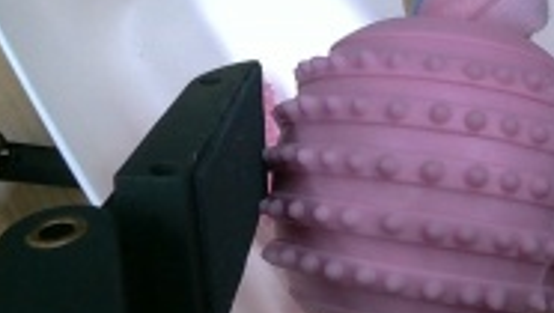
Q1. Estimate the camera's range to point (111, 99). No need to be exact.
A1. The depth is 294 millimetres.

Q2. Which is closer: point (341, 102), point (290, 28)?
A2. Should be point (341, 102).

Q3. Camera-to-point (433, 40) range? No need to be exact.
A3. Close to 87 millimetres.

